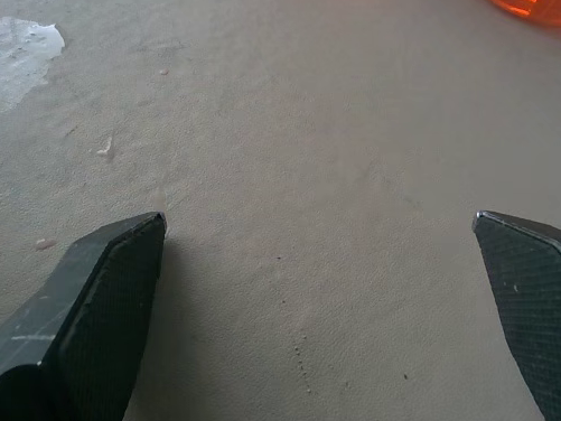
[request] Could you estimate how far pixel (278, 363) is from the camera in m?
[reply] 0.092 metres.
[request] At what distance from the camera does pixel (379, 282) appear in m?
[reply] 0.104 metres.
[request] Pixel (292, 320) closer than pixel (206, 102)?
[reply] Yes.
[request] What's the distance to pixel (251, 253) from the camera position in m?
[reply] 0.105 metres.
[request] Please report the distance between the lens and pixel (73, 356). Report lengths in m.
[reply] 0.060 metres.
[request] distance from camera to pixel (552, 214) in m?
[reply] 0.122 metres.
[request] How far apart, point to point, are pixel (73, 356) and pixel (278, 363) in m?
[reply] 0.044 metres.
